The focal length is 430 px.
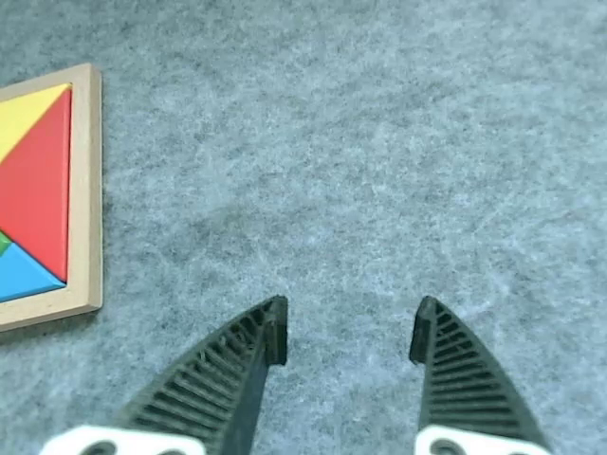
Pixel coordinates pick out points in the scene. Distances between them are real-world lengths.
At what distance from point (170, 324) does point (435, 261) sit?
10.1cm

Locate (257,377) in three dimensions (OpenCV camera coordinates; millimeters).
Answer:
(-13, 35, 100)

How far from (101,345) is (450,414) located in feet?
0.446

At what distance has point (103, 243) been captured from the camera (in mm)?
179

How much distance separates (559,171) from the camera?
15.5 centimetres

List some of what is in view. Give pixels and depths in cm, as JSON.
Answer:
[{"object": "tray", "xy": [87, 190], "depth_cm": 18.0}]

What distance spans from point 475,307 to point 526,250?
27 millimetres

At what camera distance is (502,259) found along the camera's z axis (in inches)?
5.84

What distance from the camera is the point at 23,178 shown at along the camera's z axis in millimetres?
187

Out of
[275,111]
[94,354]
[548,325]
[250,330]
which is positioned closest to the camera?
[250,330]

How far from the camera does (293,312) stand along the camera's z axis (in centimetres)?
15.5

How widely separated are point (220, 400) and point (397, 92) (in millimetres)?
140

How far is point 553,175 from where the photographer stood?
155 millimetres

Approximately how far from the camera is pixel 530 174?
0.156m

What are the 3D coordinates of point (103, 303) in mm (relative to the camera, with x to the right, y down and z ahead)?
(-83, 30, 170)

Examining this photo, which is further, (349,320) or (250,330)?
(349,320)

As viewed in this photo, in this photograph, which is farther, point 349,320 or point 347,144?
point 347,144

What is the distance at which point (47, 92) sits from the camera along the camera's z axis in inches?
7.97
